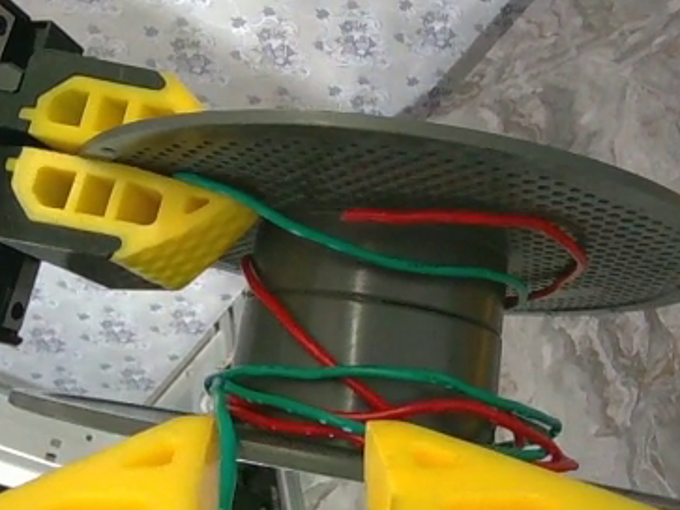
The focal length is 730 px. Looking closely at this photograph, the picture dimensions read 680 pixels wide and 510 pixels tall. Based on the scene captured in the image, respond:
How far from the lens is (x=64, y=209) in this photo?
19.2 cm

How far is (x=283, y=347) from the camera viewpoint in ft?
0.666

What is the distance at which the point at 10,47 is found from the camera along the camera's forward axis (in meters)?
0.219

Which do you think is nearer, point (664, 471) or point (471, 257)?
point (471, 257)

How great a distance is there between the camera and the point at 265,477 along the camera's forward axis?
2.276 ft

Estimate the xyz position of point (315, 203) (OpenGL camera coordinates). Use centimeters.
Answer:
(-0.7, 1.4, -19.4)

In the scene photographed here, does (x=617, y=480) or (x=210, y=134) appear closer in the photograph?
(x=210, y=134)

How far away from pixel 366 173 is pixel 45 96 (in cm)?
9.4

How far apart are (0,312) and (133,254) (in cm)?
6.8

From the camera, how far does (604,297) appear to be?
0.253 meters

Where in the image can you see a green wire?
[223,471]

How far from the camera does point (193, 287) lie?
898mm

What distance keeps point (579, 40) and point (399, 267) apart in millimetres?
507

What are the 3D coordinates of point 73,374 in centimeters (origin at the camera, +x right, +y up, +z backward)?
(-34.2, -15.2, -93.8)

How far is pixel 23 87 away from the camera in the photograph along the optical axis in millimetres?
195

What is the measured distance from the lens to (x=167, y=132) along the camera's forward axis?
16.4 centimetres

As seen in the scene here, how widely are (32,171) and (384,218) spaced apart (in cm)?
9.4

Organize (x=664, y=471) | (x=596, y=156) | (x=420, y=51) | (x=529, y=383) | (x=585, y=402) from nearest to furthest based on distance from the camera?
(x=664, y=471) < (x=585, y=402) < (x=529, y=383) < (x=596, y=156) < (x=420, y=51)
